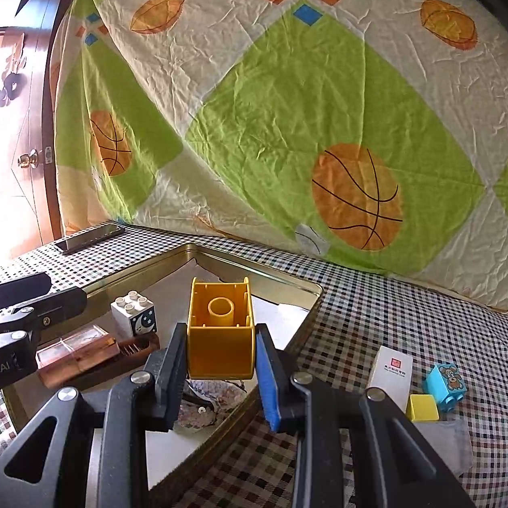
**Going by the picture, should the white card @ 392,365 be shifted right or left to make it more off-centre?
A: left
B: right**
B

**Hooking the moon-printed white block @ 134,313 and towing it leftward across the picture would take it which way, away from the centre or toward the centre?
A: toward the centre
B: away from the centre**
B

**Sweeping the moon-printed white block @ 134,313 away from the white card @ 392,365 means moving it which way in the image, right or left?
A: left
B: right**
A

